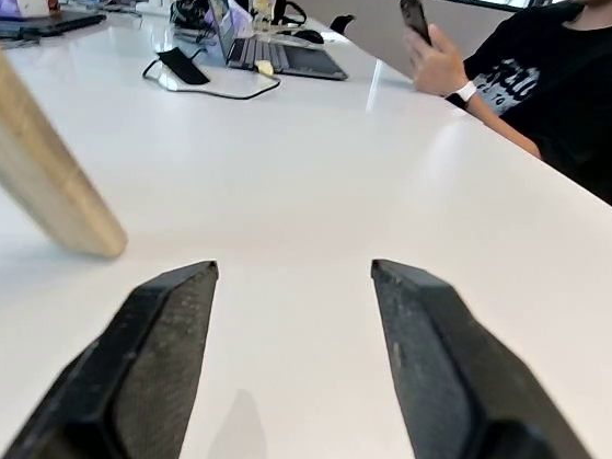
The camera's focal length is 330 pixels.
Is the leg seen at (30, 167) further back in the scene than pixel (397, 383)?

Yes.

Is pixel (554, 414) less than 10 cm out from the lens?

Yes.

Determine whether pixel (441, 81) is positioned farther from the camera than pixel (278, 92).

Yes.

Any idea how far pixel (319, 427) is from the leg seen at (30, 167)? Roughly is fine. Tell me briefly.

Around 17 cm.

